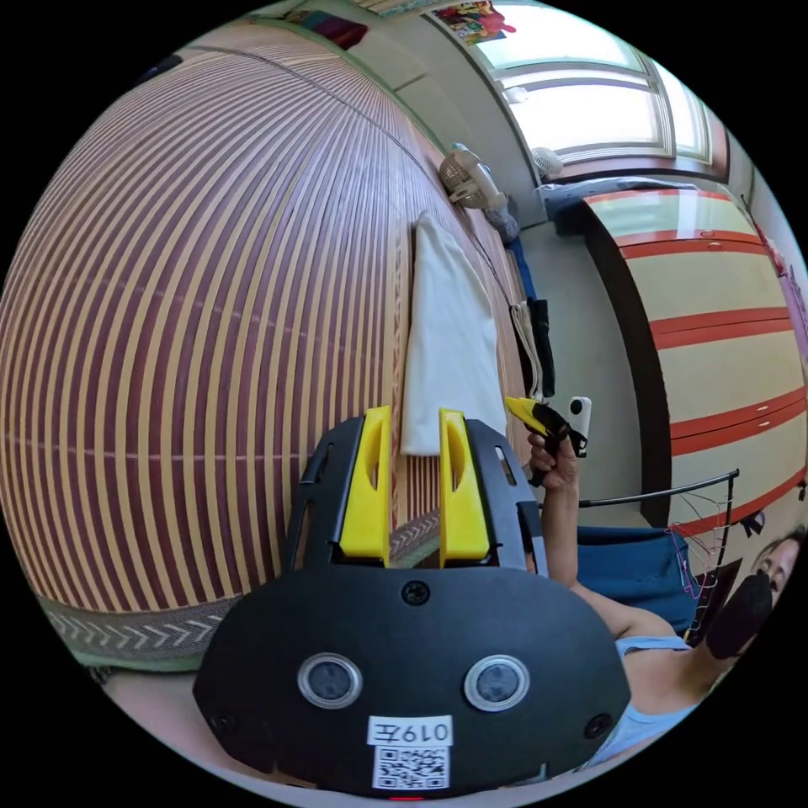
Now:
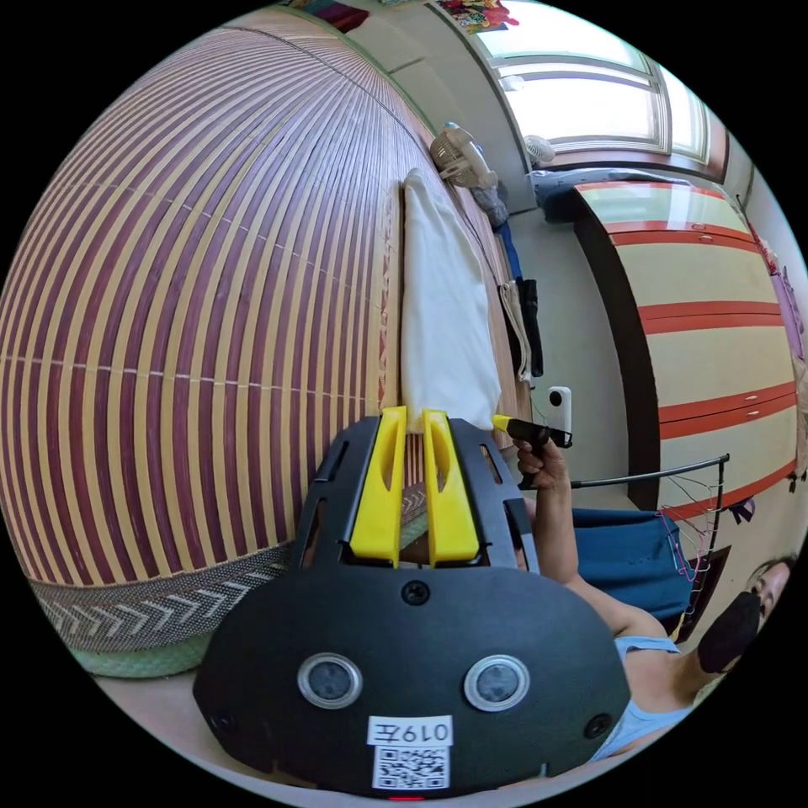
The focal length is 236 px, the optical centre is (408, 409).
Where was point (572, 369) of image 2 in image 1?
[586, 386]
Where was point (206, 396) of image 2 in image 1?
[259, 469]
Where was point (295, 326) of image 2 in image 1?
[321, 403]
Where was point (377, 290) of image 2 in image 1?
[389, 351]
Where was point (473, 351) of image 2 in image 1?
[480, 387]
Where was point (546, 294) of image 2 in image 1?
[559, 309]
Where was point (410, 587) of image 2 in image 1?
on the gripper
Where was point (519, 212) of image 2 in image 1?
[531, 226]
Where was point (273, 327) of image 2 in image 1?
[305, 408]
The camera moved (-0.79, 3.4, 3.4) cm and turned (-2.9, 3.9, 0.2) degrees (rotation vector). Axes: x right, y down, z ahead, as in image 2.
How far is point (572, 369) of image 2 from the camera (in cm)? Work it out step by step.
Match in image 1: (586, 386)
Lens distortion: too large to triangulate
Depth ≈ 141.5 cm
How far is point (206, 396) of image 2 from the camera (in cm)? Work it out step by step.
Match in image 1: (259, 469)
Lens distortion: too large to triangulate
Depth ≈ 7.7 cm
